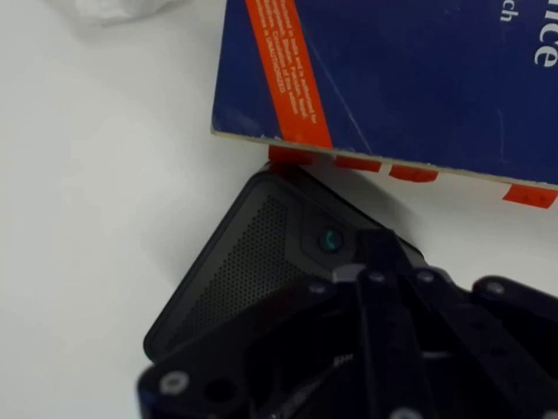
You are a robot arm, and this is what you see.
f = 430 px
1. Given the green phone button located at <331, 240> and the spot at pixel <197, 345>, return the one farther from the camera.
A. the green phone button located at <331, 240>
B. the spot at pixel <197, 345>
A
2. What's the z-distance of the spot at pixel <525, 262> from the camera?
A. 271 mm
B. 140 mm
A
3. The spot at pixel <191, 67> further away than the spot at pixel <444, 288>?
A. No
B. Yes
B
